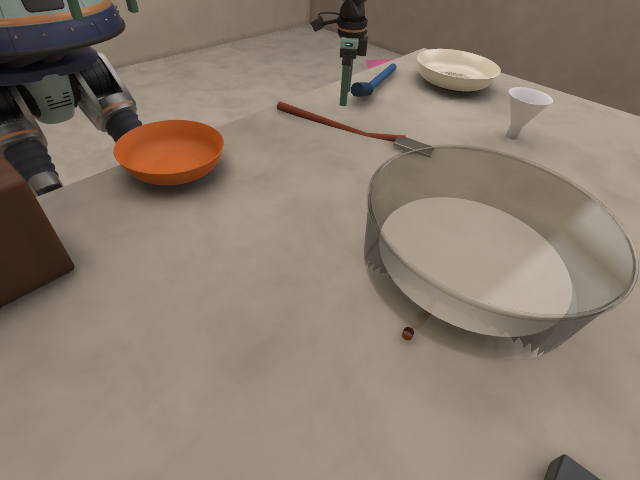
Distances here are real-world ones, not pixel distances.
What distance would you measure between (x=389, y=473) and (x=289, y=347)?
20.0 centimetres

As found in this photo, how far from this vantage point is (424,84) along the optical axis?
1293mm

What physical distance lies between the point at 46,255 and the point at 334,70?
2.809m

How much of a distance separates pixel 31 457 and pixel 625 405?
0.746 meters

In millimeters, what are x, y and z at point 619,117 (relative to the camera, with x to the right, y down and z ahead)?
(968, -396, 1211)

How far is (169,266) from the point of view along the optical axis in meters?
0.630

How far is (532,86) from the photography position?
1.354 m

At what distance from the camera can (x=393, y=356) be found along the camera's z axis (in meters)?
0.540

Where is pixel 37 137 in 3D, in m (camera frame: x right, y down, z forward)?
(-0.733, -0.266, 0.972)

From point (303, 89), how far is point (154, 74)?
3.481ft

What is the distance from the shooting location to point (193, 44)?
9.914 ft

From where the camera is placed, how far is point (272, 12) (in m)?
3.434

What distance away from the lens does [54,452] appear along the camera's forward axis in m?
0.424

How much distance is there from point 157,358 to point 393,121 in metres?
0.869

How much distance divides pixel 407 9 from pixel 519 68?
1046 millimetres

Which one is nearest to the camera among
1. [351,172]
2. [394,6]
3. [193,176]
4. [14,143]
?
[193,176]

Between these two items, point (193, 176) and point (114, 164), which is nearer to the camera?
point (193, 176)

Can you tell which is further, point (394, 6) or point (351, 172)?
point (394, 6)

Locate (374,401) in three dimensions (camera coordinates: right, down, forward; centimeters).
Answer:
(7.1, 21.2, 49.1)

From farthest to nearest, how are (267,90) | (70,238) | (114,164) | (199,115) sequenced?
1. (267,90)
2. (199,115)
3. (114,164)
4. (70,238)

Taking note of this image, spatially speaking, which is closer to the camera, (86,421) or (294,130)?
(86,421)

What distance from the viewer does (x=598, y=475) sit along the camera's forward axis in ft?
1.467

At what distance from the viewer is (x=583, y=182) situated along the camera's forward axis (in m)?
0.914
